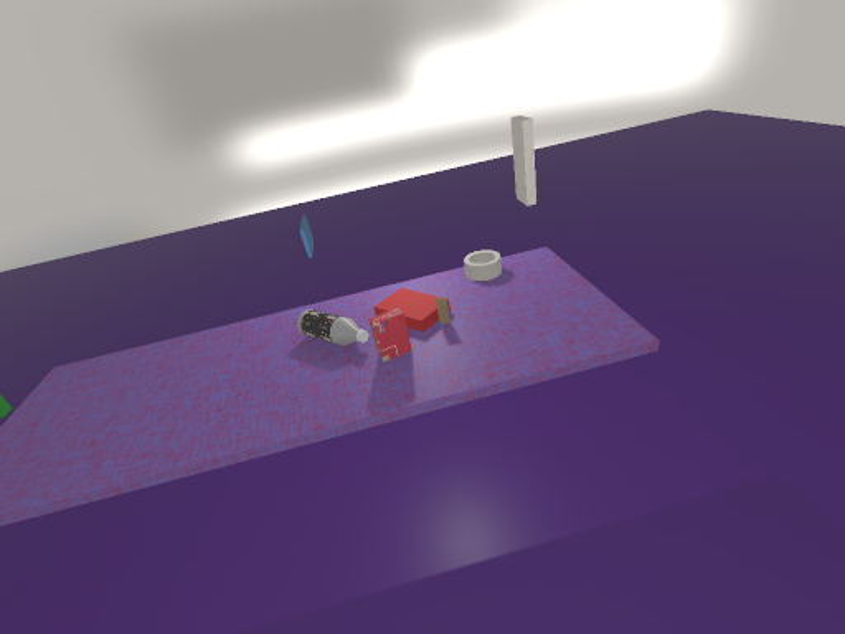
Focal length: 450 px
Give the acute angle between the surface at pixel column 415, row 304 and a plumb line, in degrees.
90
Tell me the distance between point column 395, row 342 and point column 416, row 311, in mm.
142
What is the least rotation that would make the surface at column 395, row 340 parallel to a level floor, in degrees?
90
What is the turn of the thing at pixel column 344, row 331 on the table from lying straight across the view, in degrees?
34
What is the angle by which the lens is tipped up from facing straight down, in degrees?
59
